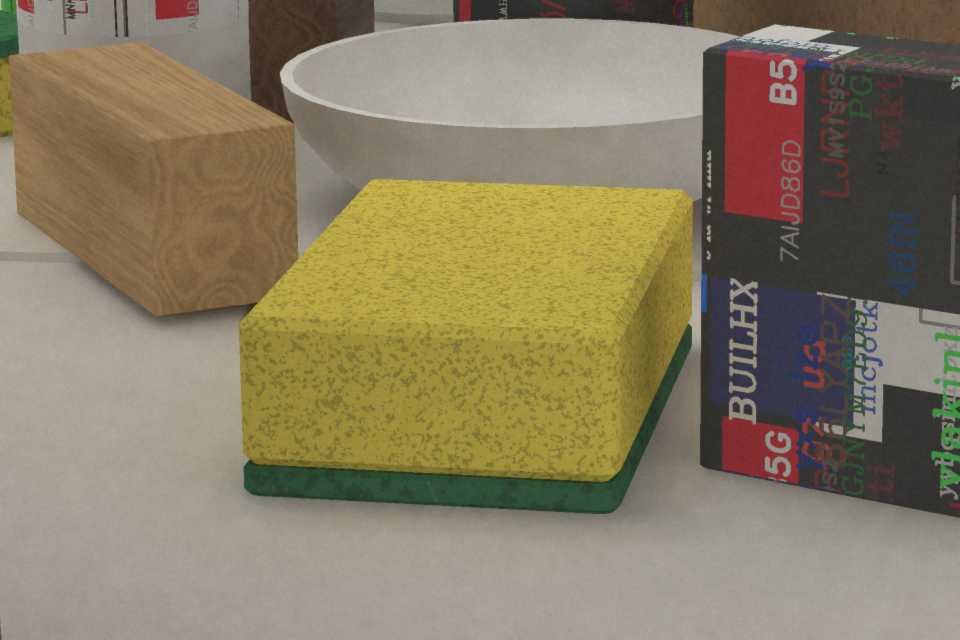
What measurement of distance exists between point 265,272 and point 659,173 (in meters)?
0.096

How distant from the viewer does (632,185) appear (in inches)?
30.34

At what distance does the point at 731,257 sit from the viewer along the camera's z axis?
2.048 feet

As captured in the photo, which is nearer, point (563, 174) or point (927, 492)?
point (927, 492)

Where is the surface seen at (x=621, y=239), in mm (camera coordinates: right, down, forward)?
(29, -16, 669)

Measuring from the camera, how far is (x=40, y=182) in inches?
31.65

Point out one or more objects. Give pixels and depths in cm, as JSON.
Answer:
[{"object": "block", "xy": [154, 175], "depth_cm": 72.8}]

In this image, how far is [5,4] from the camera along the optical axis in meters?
0.998

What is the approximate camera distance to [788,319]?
24.44 inches

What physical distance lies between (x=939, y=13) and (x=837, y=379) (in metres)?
0.232

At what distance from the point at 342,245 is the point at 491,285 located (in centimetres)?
4.3

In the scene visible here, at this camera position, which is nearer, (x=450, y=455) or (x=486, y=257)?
(x=450, y=455)

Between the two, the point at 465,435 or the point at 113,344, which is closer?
the point at 465,435

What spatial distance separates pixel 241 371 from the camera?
24.49 inches

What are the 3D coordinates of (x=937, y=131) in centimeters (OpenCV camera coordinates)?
(8.2, -3.4, 59.4)

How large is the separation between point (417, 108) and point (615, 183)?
4.29 inches

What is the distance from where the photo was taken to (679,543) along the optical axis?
0.600m

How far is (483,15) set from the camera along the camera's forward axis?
2.924 ft
